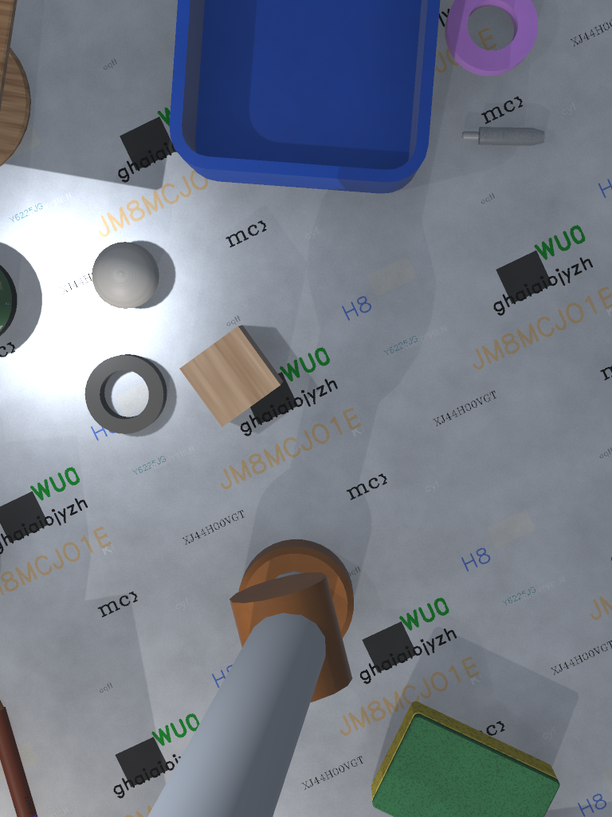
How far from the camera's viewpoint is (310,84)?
0.893 meters

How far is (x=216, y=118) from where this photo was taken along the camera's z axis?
89.6cm

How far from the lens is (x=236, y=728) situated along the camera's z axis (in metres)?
0.573

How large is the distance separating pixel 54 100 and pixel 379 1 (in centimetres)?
22.1

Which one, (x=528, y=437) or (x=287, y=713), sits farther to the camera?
(x=528, y=437)

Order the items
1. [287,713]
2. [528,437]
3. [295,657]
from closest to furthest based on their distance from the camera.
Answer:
[287,713] → [295,657] → [528,437]

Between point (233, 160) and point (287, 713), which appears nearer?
point (287, 713)

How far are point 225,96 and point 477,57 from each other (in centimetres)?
16.4

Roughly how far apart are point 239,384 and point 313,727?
242 mm

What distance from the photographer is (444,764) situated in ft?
2.928

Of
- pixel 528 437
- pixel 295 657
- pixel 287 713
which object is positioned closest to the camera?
pixel 287 713

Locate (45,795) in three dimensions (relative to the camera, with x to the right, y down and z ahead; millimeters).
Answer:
(-177, 263, 935)

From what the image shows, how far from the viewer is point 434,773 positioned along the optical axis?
0.893 metres

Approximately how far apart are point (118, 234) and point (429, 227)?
0.205m

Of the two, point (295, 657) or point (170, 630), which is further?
point (170, 630)

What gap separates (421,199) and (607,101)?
13.5 cm

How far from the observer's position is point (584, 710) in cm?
92.3

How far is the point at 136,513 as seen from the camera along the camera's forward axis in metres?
0.919

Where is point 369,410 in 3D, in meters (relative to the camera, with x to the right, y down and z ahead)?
(0.042, 0.001, 0.911)

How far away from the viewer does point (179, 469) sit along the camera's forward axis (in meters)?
0.917

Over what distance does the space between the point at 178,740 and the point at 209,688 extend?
0.135ft

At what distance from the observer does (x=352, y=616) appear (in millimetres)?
922

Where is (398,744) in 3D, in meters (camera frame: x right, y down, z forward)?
(0.061, 0.219, 0.900)
